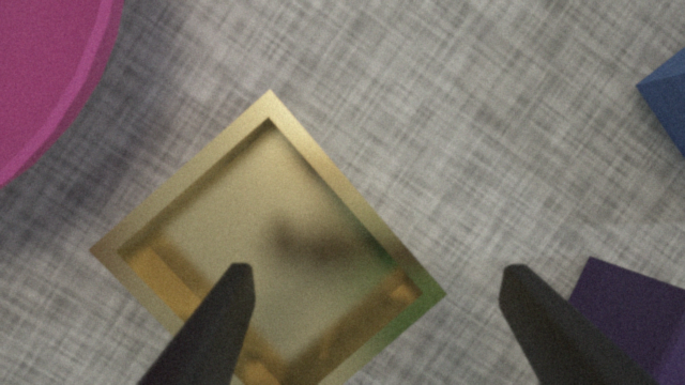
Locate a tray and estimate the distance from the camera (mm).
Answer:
(289, 247), 161 mm

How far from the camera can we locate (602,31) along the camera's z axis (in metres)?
0.163

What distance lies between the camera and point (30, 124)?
13.9cm

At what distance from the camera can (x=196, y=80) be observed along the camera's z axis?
156 mm

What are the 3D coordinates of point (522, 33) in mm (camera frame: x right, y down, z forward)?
(79, -70, 161)

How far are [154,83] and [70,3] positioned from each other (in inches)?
1.65

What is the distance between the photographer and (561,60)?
0.163 meters

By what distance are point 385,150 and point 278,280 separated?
75 millimetres

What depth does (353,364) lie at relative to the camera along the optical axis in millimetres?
145

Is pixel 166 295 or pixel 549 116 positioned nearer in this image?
pixel 166 295

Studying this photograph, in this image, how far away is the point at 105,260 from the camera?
0.137 m

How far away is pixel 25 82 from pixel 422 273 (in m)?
0.176

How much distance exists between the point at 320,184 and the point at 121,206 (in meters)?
0.087

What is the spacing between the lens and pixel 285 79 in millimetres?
158

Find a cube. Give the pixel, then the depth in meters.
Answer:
(636, 316), 0.137 meters

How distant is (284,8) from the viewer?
0.511ft

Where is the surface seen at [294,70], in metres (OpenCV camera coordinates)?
(-0.020, -0.053, 0.158)
